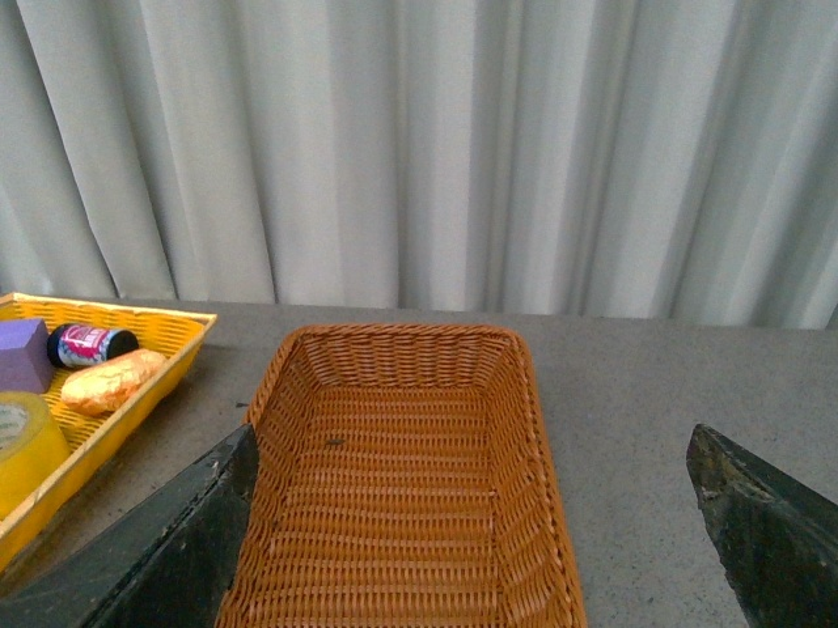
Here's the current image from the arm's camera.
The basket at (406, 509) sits 41 centimetres from the camera.
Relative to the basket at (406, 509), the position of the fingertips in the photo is higher.
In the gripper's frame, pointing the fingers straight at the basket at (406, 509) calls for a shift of 2 centimetres left and 26 centimetres down.
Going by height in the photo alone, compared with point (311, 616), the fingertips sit higher.
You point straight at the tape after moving 30 centimetres left and 21 centimetres down.
